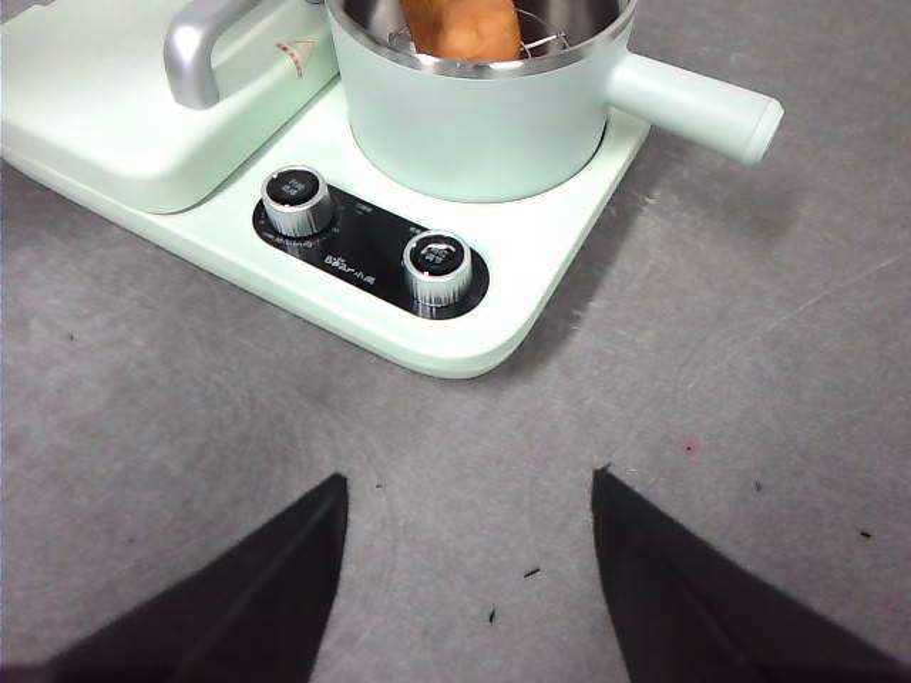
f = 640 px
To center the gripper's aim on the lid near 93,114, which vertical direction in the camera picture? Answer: For the fingers to point right at the lid near 93,114, the wrist-cam view says move up.
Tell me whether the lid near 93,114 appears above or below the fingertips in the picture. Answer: The lid near 93,114 appears above the fingertips in the picture.
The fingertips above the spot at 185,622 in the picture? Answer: Yes.
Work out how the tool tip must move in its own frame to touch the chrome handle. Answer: Getting the fingertips onto the chrome handle requires moving 0.135m left, 0.099m up and 0.249m forward.
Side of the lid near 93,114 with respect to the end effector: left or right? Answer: For alignment with the lid near 93,114, the direction of travel is left.
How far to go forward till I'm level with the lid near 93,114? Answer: Counting only the direction the gripper points, the lid near 93,114 is ahead of the jaw tips by 0.252m.
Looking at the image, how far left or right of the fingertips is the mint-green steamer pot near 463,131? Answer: In the left-right direction, the mint-green steamer pot is displaced from the claw by 0.002m left.
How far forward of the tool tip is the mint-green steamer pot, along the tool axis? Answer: Ignoring sideways offset, the mint-green steamer pot is ahead of the fingertips along the approach axis by 0.222m.
